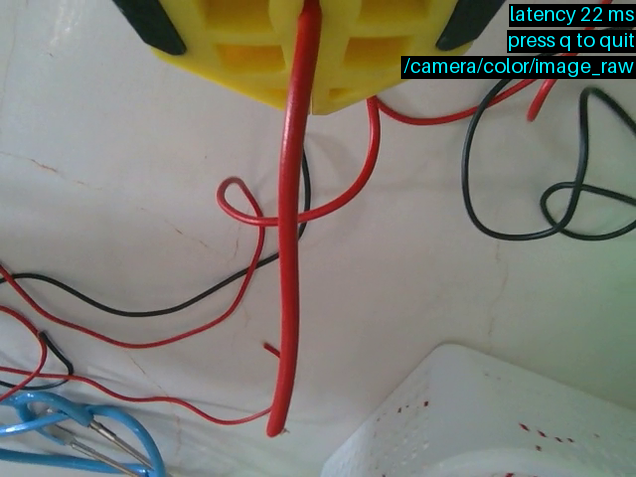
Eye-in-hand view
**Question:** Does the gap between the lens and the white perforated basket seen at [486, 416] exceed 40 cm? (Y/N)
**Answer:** N

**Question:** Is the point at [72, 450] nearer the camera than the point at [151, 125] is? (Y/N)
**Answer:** N

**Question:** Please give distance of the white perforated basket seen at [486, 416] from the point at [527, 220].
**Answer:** about 10.7 cm

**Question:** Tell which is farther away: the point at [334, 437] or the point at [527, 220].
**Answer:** the point at [334, 437]

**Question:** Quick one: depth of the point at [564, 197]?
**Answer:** about 20.8 cm

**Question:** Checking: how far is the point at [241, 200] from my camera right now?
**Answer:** about 21.5 cm

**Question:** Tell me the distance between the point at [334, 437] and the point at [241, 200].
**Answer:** about 23.9 cm

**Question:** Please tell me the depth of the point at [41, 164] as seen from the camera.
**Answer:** about 20.7 cm

